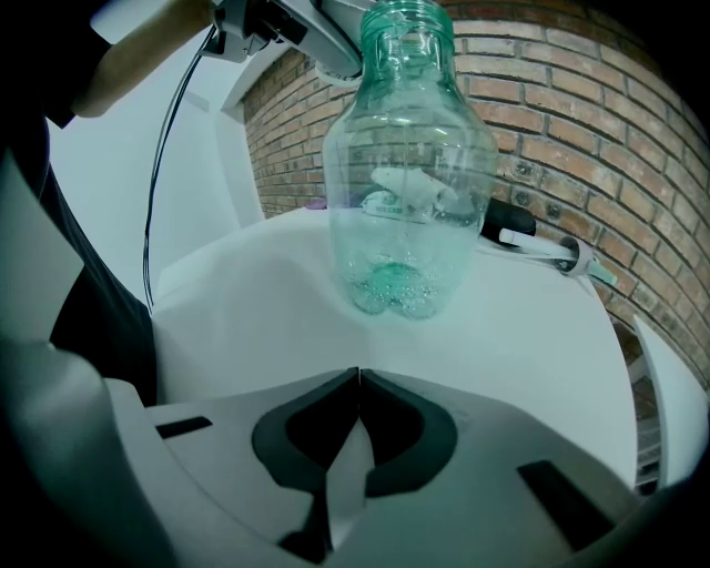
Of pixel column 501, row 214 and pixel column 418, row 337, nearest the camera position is pixel column 418, row 337.
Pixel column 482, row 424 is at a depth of 85 mm.
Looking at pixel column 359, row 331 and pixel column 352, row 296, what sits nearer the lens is pixel column 359, row 331.
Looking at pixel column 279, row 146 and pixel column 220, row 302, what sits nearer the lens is pixel column 220, row 302.
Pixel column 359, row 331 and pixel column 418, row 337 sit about 48 mm from each other.
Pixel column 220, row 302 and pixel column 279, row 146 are 871 mm apart.
